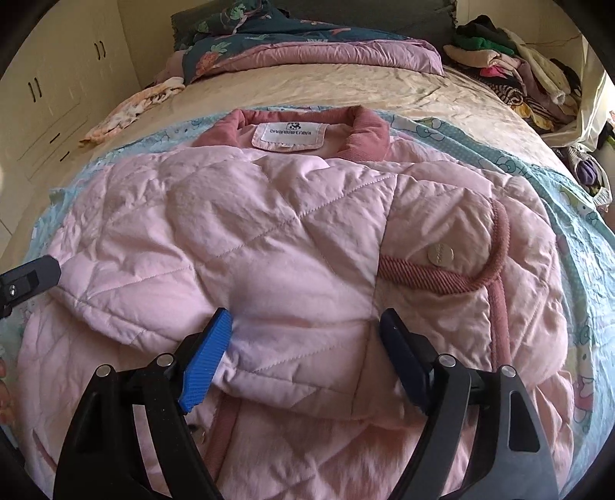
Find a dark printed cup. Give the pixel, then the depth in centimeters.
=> No dark printed cup in this image
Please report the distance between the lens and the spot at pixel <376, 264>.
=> ~11.0 centimetres
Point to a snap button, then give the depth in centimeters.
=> <440, 255>, 10.2 centimetres
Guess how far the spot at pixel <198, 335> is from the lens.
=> ~8.4 centimetres
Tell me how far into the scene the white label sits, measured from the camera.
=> ~26.0 centimetres
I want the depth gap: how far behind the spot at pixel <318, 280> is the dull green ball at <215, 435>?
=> Not in this picture
